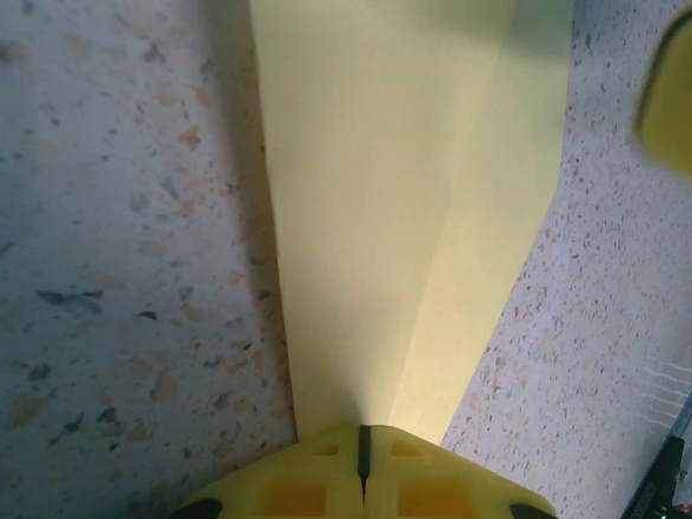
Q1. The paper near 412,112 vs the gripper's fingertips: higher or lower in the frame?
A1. higher

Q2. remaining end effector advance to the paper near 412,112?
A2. 2.5 cm

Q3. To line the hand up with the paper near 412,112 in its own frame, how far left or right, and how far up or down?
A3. right 0.9 cm, then up 6.2 cm

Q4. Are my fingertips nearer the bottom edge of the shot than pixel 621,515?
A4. no

